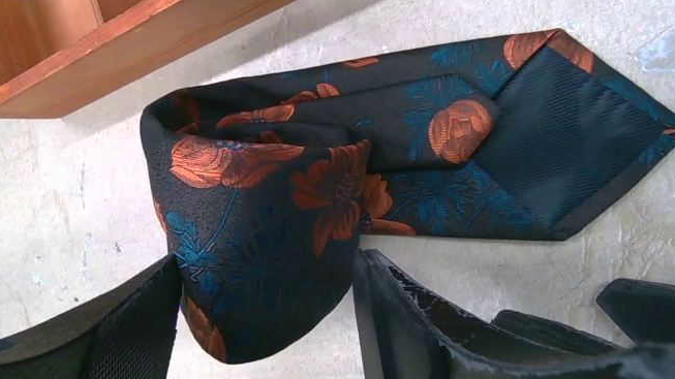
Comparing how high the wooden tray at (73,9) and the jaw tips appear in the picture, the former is higher.
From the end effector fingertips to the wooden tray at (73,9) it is 0.185 meters.
